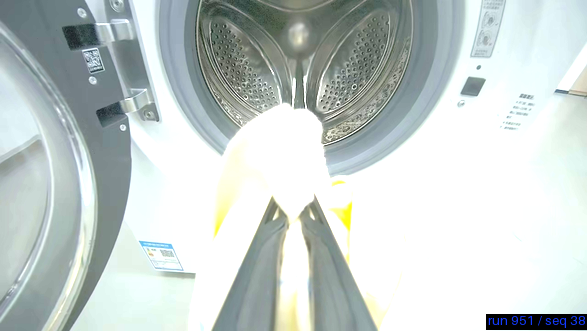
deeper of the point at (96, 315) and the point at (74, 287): point at (96, 315)
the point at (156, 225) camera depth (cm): 40
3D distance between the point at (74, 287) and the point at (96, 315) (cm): 43
